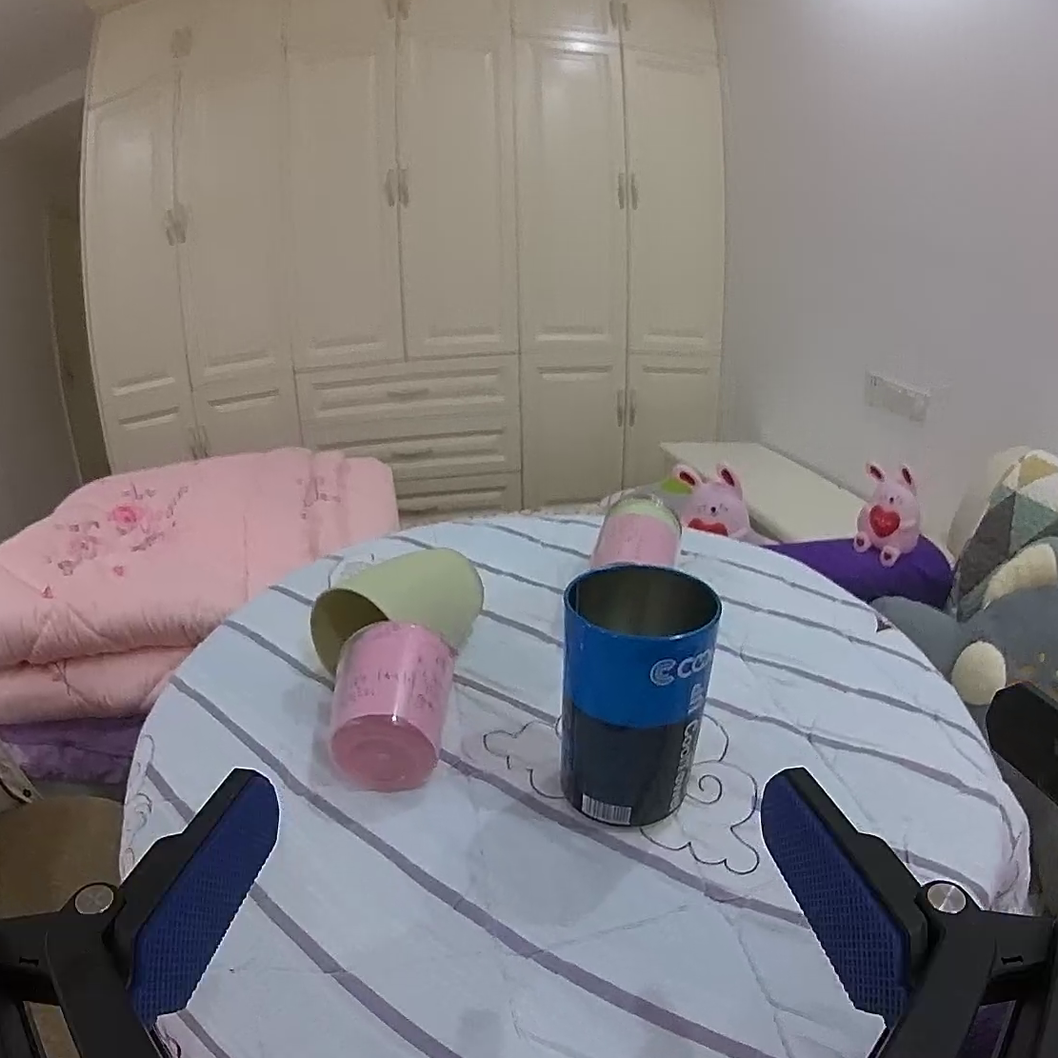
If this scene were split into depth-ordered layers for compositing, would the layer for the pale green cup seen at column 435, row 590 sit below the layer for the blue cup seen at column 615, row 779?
yes
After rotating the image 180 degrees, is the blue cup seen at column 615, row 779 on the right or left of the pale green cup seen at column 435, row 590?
left
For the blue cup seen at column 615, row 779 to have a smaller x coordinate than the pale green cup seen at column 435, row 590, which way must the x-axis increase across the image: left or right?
left
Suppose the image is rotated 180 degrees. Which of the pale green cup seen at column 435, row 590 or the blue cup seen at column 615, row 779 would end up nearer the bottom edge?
the pale green cup
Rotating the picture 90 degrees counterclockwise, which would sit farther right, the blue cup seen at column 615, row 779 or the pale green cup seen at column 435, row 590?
the blue cup
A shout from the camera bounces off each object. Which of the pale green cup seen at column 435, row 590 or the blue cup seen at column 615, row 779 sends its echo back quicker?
the blue cup
